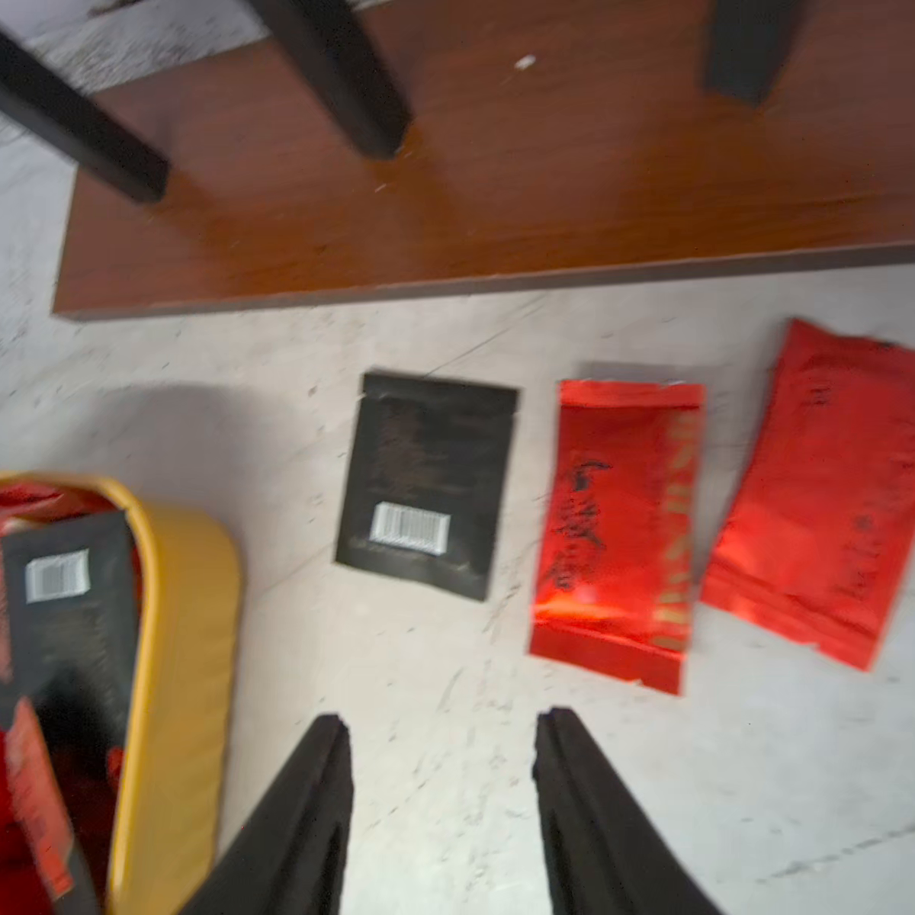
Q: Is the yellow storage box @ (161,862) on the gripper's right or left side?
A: Left for the yellow storage box @ (161,862).
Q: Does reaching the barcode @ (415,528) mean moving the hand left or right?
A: I'd say left.
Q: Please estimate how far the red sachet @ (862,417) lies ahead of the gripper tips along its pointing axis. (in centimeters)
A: About 9.7 cm along the axis.
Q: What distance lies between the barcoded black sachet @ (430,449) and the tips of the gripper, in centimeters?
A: The fingertips are 15.1 cm from the barcoded black sachet @ (430,449).
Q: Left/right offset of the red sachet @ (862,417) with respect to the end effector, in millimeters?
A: Around 141 mm right.
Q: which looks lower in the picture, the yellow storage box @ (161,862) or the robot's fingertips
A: In the picture, the yellow storage box @ (161,862) appears lower than the robot's fingertips.
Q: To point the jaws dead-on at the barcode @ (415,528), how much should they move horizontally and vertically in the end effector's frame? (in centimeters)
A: To line the gripper up with the barcode @ (415,528) in its own frame, it should move 1.3 cm left and 4.7 cm down.
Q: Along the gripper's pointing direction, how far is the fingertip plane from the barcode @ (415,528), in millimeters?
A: That'd be 131 mm.
